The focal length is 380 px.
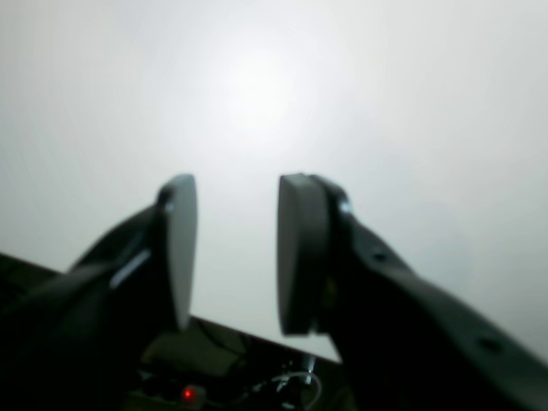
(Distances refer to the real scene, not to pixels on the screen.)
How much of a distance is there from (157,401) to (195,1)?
848 mm

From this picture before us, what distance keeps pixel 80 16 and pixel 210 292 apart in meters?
0.198

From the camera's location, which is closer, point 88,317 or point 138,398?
point 88,317

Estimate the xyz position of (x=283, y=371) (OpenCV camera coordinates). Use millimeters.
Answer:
(19, 385, 862)

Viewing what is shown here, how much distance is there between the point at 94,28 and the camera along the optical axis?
0.242m

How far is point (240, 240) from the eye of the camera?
0.222 metres

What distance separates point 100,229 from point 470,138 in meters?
0.262

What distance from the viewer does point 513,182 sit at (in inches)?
11.25

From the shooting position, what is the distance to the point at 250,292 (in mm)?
214

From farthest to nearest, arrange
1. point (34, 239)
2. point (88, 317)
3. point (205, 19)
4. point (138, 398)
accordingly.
1. point (138, 398)
2. point (205, 19)
3. point (34, 239)
4. point (88, 317)

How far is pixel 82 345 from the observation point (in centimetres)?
6.0

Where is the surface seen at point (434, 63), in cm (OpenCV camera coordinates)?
(12.1, -10.8, 30.4)

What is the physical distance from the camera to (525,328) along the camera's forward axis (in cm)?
25.0

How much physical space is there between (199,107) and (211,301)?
4.85 inches

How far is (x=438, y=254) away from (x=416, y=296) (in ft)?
0.654

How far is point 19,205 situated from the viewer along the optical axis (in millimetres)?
197

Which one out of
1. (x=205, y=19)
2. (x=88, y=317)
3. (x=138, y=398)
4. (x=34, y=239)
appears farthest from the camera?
(x=138, y=398)

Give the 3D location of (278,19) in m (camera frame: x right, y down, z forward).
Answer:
(0.003, -0.135, 0.281)

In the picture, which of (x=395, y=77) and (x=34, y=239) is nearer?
(x=34, y=239)

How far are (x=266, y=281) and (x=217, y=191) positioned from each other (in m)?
0.061

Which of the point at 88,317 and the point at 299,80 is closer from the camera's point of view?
the point at 88,317

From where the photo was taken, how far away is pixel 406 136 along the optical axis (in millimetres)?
276

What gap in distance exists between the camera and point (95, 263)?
0.075 meters
